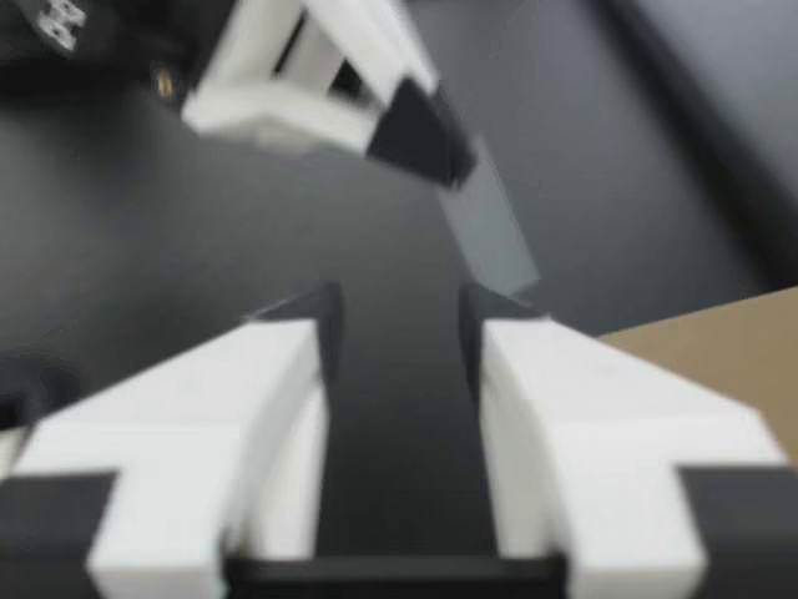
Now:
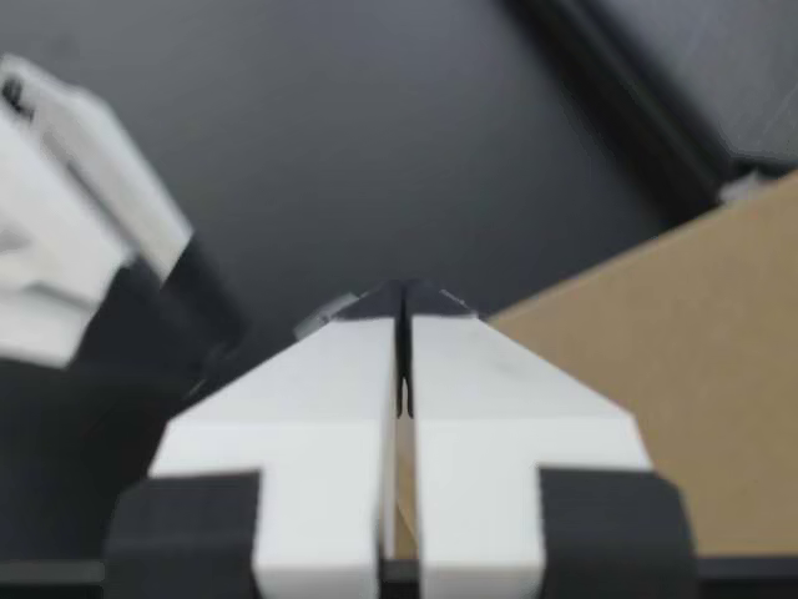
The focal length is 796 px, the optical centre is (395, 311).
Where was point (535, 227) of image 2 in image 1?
[695, 294]
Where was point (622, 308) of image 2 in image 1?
[775, 314]
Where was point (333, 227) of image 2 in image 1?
[544, 272]
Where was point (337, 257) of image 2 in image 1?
[545, 293]
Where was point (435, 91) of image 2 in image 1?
[626, 190]
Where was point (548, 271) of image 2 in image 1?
hidden
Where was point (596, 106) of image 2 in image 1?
[749, 216]
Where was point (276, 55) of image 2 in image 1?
[510, 150]
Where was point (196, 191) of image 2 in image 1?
[447, 234]
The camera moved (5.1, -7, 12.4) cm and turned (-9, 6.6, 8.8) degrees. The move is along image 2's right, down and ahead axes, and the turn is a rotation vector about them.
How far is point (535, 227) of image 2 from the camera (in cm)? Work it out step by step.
In image 1: (695, 294)
Lens distortion: small
Without the rotation = (695, 294) rotated by (9, -6.6, -8.8) degrees = (584, 132)
Parallax in y = 132 - 227 = -95 px
Pixels from centre = 132 - 311 = -179 px
Depth = (focal length * move down - pixels from centre * move ahead) / parallax = (796 * (-7) - (-179) * 12.4) / (-95) = (-5572 - (-2219.6)) / (-95) = -3352.4 / (-95) = 35.3 cm
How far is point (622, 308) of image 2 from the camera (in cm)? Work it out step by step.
In image 1: (775, 314)
Lens distortion: small
Without the rotation = (775, 314) rotated by (9, -6.6, -8.8) degrees = (660, 141)
Parallax in y = 141 - 308 = -167 px
Pixels from centre = 141 - 311 = -170 px
Depth = (focal length * move down - pixels from centre * move ahead) / parallax = (796 * (-7) - (-170) * 12.4) / (-167) = (-5572 - (-2108)) / (-167) = -3464 / (-167) = 20.7 cm
